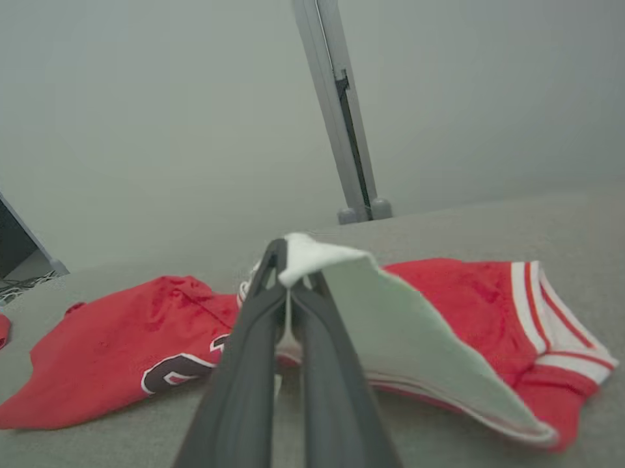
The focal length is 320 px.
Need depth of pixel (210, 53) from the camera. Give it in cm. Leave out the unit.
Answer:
56.1
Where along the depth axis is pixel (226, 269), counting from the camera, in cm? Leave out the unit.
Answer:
37.2
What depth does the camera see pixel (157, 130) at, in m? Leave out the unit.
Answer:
0.657
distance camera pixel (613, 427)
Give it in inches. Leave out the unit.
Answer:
5.8
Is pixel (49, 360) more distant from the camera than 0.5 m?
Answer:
nope
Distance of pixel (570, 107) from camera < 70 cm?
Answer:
yep
